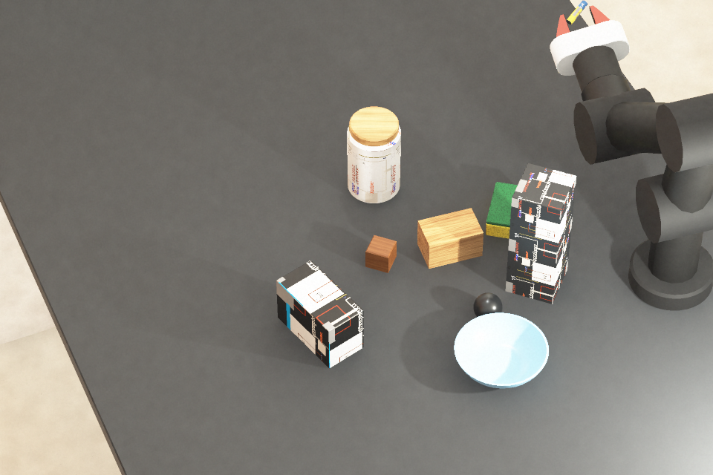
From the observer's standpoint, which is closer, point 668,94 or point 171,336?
point 171,336

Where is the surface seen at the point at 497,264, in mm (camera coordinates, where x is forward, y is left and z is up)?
(3480, -212, -41)

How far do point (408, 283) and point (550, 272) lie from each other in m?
0.22

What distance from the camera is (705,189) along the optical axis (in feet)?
10.65

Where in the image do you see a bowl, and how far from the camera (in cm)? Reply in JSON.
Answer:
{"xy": [501, 349], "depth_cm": 336.3}

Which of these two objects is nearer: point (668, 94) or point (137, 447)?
point (137, 447)

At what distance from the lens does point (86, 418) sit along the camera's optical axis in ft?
14.58

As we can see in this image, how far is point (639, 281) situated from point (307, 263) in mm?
493

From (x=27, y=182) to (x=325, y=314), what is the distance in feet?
1.92

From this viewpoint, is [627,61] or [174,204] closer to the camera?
[174,204]

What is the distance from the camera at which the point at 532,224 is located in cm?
331.7

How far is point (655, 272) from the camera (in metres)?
3.41

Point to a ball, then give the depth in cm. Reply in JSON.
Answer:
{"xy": [487, 304], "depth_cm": 337.4}

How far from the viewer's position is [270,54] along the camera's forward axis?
3.79 metres

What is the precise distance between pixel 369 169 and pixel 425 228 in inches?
5.10

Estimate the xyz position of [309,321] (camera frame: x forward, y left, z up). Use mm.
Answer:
(3322, 68, -121)

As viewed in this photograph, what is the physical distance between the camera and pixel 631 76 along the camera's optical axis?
5077 millimetres

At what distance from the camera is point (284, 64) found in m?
3.77

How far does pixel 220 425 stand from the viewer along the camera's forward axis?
3276 millimetres
